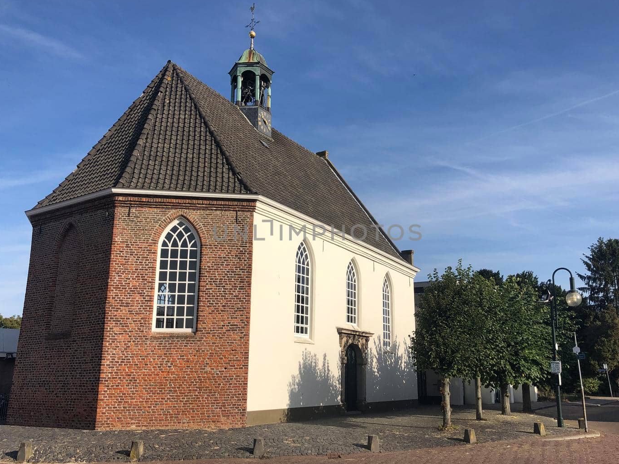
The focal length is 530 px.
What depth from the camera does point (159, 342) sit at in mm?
15935

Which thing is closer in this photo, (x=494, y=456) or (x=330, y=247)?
(x=494, y=456)

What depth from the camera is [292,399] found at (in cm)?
1815

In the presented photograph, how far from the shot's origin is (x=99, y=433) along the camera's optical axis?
1422cm

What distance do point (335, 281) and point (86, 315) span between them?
31.6 feet

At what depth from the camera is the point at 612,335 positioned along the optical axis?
1972 inches

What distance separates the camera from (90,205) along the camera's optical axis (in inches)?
686

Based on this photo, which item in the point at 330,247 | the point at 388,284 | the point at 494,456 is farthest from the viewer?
the point at 388,284

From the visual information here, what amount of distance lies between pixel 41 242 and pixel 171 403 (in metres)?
7.98

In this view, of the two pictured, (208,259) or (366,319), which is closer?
(208,259)

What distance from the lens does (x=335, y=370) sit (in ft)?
68.3

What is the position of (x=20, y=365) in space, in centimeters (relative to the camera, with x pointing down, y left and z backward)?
(444, 964, -1765)

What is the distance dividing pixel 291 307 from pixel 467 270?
6.49 meters

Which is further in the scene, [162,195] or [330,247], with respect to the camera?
[330,247]

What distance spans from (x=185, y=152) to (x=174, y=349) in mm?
6799

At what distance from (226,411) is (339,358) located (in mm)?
6557

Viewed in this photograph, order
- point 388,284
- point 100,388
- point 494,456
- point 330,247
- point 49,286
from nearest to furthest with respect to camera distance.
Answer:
1. point 494,456
2. point 100,388
3. point 49,286
4. point 330,247
5. point 388,284

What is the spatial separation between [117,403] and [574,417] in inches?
841

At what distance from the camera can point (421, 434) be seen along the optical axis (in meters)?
16.0

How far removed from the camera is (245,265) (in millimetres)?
16842

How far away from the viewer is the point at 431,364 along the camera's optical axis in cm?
1756

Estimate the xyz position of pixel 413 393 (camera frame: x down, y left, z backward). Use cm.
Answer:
(837, -539, -2722)

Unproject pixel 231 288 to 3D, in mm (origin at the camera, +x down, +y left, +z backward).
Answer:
(1776, 2462, -16600)
